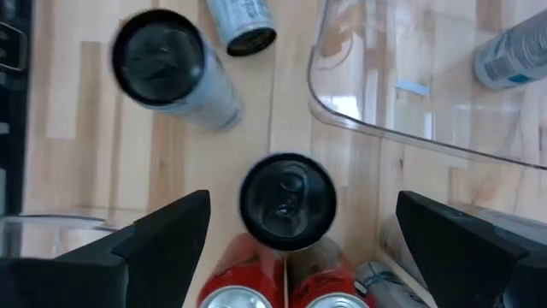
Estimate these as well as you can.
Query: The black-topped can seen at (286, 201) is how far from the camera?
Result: about 0.153 metres
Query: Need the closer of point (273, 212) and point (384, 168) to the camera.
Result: point (273, 212)
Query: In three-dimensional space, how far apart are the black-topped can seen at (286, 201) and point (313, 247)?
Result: about 0.130 metres
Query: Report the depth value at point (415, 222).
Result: about 0.093 metres
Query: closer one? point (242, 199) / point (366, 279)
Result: point (242, 199)
